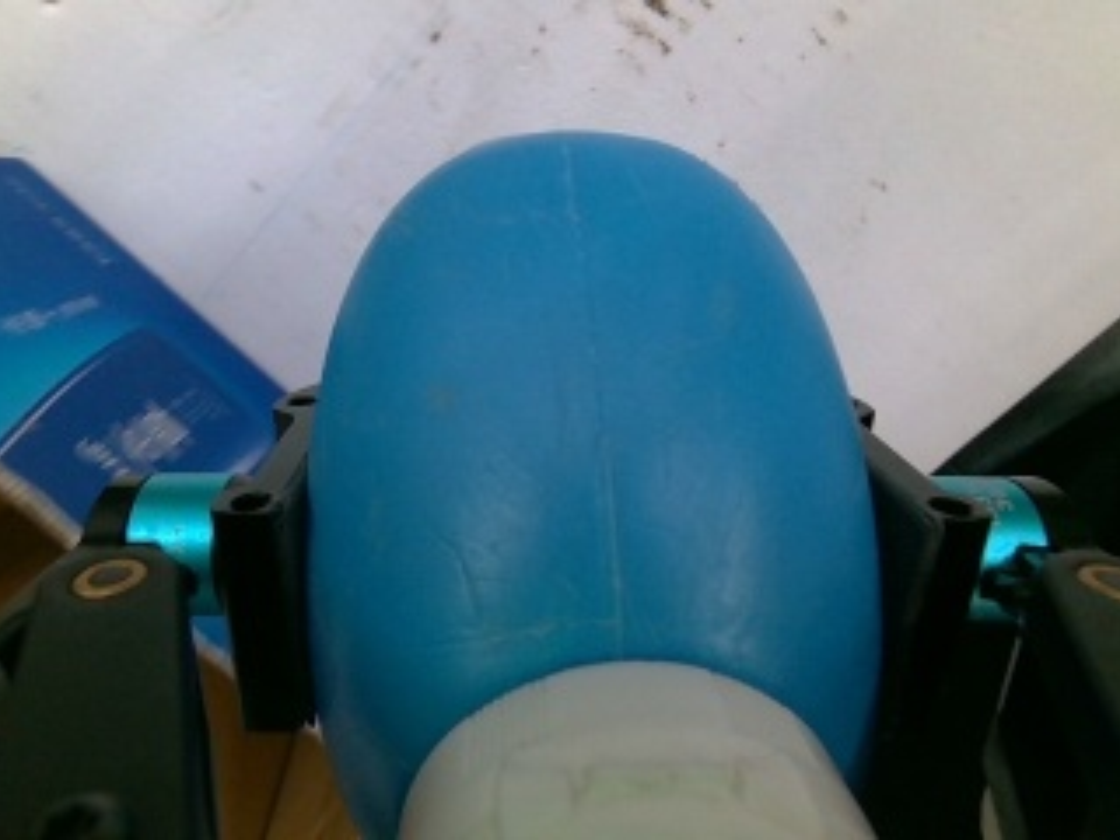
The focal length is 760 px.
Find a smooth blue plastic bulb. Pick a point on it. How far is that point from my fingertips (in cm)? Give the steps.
Where the fingertips would meet: pixel (561, 470), depth ≈ 11.4 cm
Smooth blue plastic bulb: pixel (593, 502), depth ≈ 7.0 cm
Forward = object depth − fingertip depth = 7.0 − 11.4 = -4.4 cm
Right of the fingertips ≈ -0.1 cm
Down from the fingertips ≈ 0.0 cm
Straight-line distance = √(forward² + right² + down²) = √((-4.4)² + (-0.1)² + 0.0²) = 4.4 cm
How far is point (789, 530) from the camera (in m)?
0.072
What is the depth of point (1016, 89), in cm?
30.1
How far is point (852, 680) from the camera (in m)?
0.073
